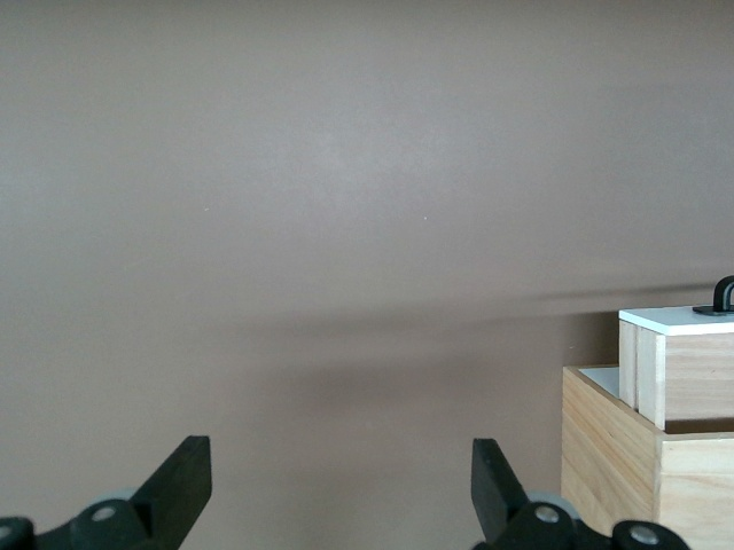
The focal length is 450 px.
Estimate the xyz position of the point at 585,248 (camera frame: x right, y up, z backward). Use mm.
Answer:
(271, 40, -558)

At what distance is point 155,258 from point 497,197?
0.434 meters

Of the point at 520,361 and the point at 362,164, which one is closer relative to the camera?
the point at 362,164

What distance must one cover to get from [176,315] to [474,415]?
41.0 cm

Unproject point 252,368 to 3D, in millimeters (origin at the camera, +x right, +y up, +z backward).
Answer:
(-153, -115, -578)

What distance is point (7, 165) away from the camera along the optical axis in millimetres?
540

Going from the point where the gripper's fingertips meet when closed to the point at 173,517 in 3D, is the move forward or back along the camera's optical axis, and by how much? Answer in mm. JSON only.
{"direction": "back", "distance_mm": 41}

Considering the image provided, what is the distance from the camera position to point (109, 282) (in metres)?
0.561

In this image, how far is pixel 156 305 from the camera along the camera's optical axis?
1.857 feet

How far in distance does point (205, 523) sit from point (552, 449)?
0.484 m

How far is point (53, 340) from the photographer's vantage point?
572 millimetres

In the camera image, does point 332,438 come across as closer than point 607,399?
No

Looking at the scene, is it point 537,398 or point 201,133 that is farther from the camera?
point 537,398

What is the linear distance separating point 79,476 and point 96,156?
0.426 m

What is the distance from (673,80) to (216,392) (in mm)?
688

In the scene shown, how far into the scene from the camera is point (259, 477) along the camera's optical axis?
1.962 feet

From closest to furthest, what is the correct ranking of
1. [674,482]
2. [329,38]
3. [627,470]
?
[674,482]
[627,470]
[329,38]

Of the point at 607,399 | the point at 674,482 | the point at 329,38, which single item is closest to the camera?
the point at 674,482

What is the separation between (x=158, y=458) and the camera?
0.595 m

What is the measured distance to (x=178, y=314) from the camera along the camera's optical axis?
0.568m

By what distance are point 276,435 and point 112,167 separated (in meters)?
0.398

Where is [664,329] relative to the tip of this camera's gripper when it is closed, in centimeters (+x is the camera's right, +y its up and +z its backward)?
(27.8, 1.7, -23.7)

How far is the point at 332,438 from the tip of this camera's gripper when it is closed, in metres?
0.454

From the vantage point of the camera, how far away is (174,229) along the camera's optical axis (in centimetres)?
55.2

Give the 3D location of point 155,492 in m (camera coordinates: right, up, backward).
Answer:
(-0.057, -0.056, -0.116)

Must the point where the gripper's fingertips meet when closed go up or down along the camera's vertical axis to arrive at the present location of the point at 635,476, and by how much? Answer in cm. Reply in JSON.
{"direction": "down", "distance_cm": 12.5}

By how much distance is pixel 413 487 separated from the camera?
0.601m
